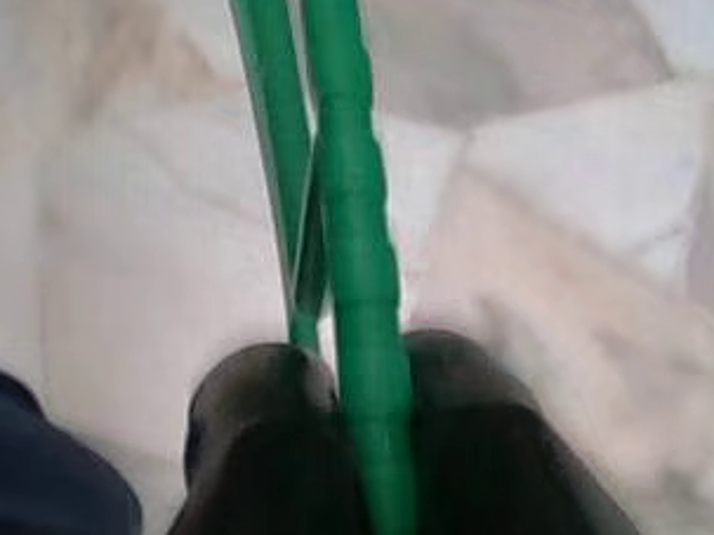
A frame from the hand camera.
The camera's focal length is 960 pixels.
viewer distance to pixel (43, 234): 75.6cm.
estimated depth of pixel (10, 140): 77.8cm.
dist pixel (90, 29) to pixel (387, 324): 79.6cm.
